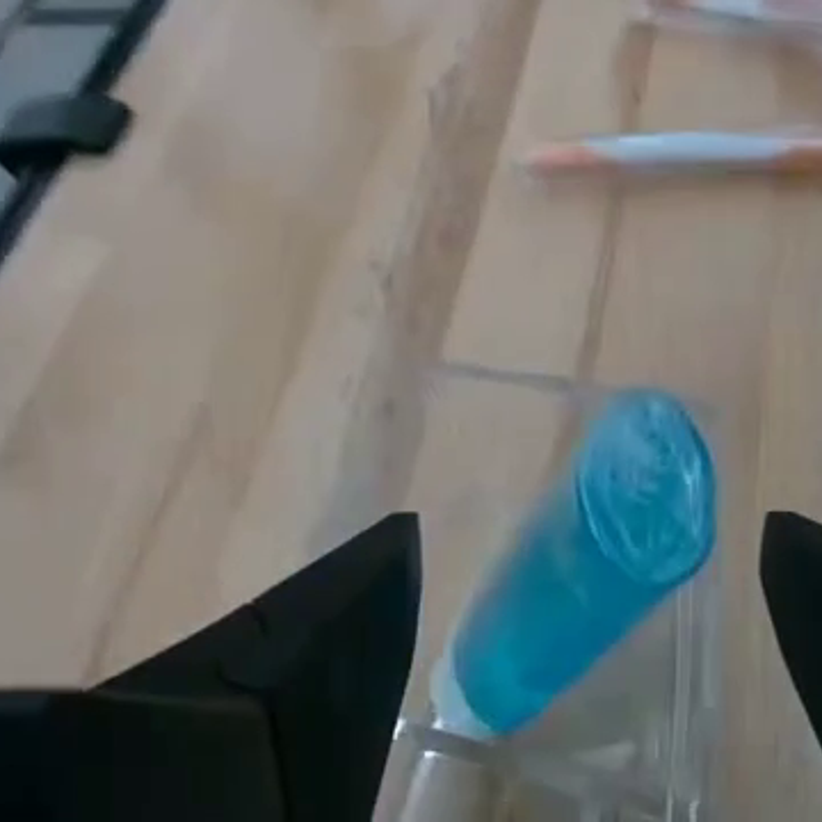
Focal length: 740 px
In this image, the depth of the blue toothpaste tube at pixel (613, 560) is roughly 107 mm.
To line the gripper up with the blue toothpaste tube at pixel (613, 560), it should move 3 mm to the right and 2 mm down.
